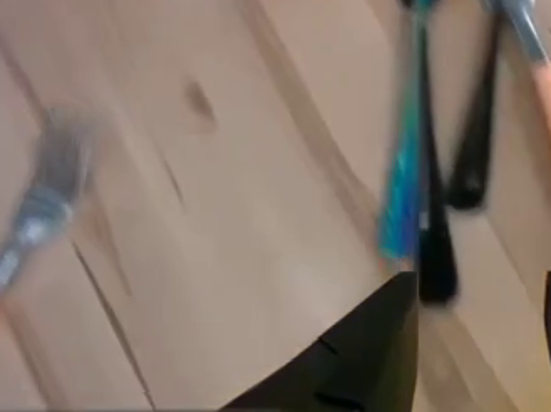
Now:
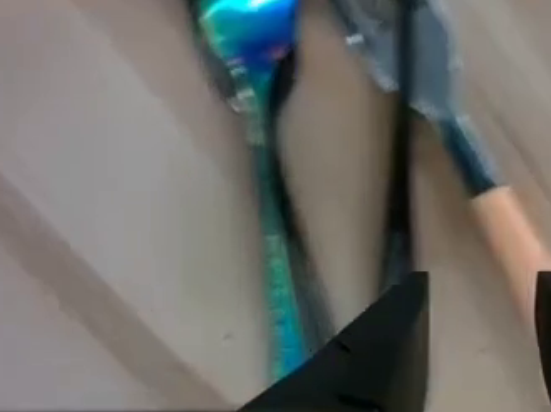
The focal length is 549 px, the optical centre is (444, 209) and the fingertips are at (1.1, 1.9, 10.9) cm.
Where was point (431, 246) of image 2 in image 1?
[504, 103]
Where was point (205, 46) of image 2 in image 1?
out of view
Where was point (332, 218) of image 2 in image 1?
[449, 71]
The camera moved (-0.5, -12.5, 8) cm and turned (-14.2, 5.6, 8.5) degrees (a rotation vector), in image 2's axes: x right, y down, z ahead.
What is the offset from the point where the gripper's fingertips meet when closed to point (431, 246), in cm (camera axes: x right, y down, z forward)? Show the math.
Match in image 1: (504, 103)
Lens distortion: small
With the camera's turn undone = (504, 103) rotated by (14.2, -5.6, -8.5) degrees = (425, -52)
Parallax in y = -52 − 246 = -298 px
Pixels from centre = -52 − 209 = -261 px
Depth = (focal length × move down − pixels from centre × move ahead) ÷ parallax = (549 × (-12.5) − (-261) × 8) ÷ (-298) = (-6862.5 − (-2088)) ÷ (-298) = -4774.5 ÷ (-298) = 16.0 cm
Right of the camera = (x − centre x) × depth ÷ focal length = (431 − 444) × 16.0 ÷ 549 = -0.4 cm
Down from the camera = (y − centre y) × depth ÷ focal length = (246 − 209) × 16.0 ÷ 549 = 1.1 cm
From the fingertips = (right, down, depth) − fingertips = (-0.4, 1.1, 16.0) − (1.1, 1.9, 10.9) = (-1.5, -0.8, 5.1) cm
Between the fingers? no
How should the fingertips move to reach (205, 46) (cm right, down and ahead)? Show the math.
Match in image 1: out of view, so can't triangulate
Estimated depth ≈ 14.1 cm
Right of the camera = (x − centre x) × depth ÷ focal length = (205 − 444) × 14.1 ÷ 549 = -6.1 cm
Down from the camera = (y − centre y) × depth ÷ focal length = (46 − 209) × 14.1 ÷ 549 = -4.2 cm
From the fingertips = (right, down, depth) − fingertips = (-6.1, -4.2, 14.1) − (1.1, 1.9, 10.9) = (-7.2, -6.1, 3.2) cm
Between the fingers? no
